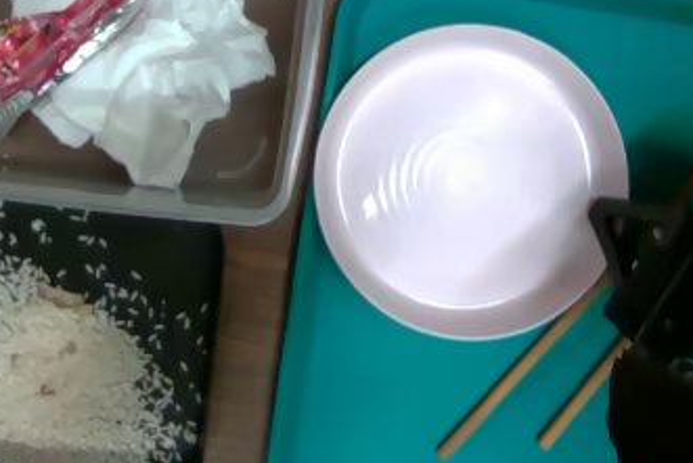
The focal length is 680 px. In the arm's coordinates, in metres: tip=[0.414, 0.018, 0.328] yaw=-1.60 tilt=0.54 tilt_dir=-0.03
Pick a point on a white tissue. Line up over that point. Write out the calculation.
White tissue: pixel (141, 99)
Spot straight below the gripper: (286, 227)
Error right in the image ≈ -0.088 m
Error up in the image ≈ 0.077 m
Image right, in the arm's axes = (cos(yaw), sin(yaw)) = (cos(-1.60), sin(-1.60)) = (-0.029, -1.000)
Image up, in the arm's axes = (-sin(yaw), cos(yaw)) = (1.000, -0.029)
Move = error right × image right + error up × image up = -0.088 × (-0.029, -1.000) + 0.077 × (1.000, -0.029) = (0.080, 0.086) m
Goal = tip + move = (0.414, 0.018) + (0.080, 0.086) = (0.494, 0.104) m
Length of the move = √(0.080² + 0.086²) = 0.117 m
Lined up before the move (within 0.02 m)? 0.117 ≥ 0.02, so no
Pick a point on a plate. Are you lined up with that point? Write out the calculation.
Plate: pixel (470, 151)
Spot straight below the gripper: (286, 227)
Error right in the image ≈ 0.114 m
Error up in the image ≈ 0.049 m
Image right, in the arm's axes = (cos(yaw), sin(yaw)) = (cos(-1.60), sin(-1.60)) = (-0.029, -1.000)
Image up, in the arm's axes = (-sin(yaw), cos(yaw)) = (1.000, -0.029)
Move = error right × image right + error up × image up = 0.114 × (-0.029, -1.000) + 0.049 × (1.000, -0.029) = (0.046, -0.115) m
Goal = tip + move = (0.414, 0.018) + (0.046, -0.115) = (0.460, -0.097) m
Length of the move = √(0.046² + (-0.115)²) = 0.124 m
Lined up (within 0.02 m)? 0.124 ≥ 0.02, so no
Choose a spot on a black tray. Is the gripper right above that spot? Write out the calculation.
Black tray: pixel (158, 250)
Spot straight below the gripper: (286, 227)
Error right in the image ≈ -0.080 m
Error up in the image ≈ -0.014 m
Image right, in the arm's axes = (cos(yaw), sin(yaw)) = (cos(-1.60), sin(-1.60)) = (-0.029, -1.000)
Image up, in the arm's axes = (-sin(yaw), cos(yaw)) = (1.000, -0.029)
Move = error right × image right + error up × image up = -0.080 × (-0.029, -1.000) + (-0.014) × (1.000, -0.029) = (-0.012, 0.080) m
Goal = tip + move = (0.414, 0.018) + (-0.012, 0.080) = (0.402, 0.098) m
Length of the move = √((-0.012)² + 0.080²) = 0.081 m
Lined up (within 0.02 m)? 0.081 ≥ 0.02, so no
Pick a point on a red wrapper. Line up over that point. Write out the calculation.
Red wrapper: pixel (15, 57)
Spot straight below the gripper: (286, 227)
Error right in the image ≈ -0.162 m
Error up in the image ≈ 0.100 m
Image right, in the arm's axes = (cos(yaw), sin(yaw)) = (cos(-1.60), sin(-1.60)) = (-0.029, -1.000)
Image up, in the arm's axes = (-sin(yaw), cos(yaw)) = (1.000, -0.029)
Move = error right × image right + error up × image up = -0.162 × (-0.029, -1.000) + 0.100 × (1.000, -0.029) = (0.105, 0.159) m
Goal = tip + move = (0.414, 0.018) + (0.105, 0.159) = (0.519, 0.177) m
Length of the move = √(0.105² + 0.159²) = 0.191 m
Lined up before the move (within 0.02 m)? 0.191 ≥ 0.02, so no
